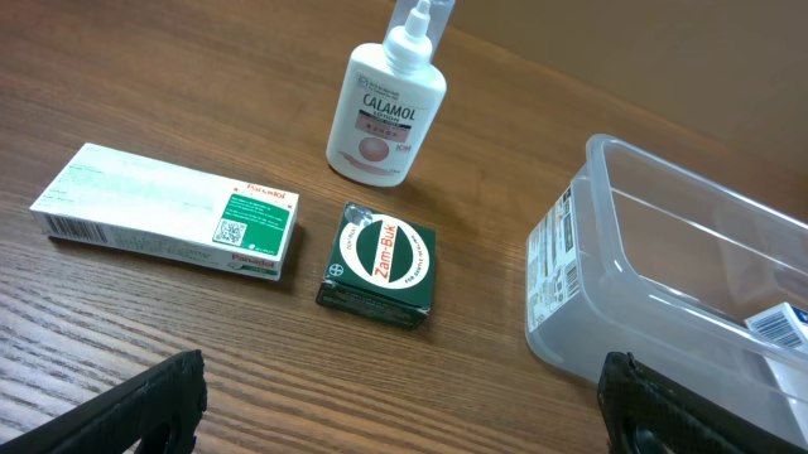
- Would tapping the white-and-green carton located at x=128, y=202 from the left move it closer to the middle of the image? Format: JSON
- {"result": "yes"}
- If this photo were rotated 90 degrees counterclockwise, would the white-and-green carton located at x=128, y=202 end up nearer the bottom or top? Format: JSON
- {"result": "bottom"}
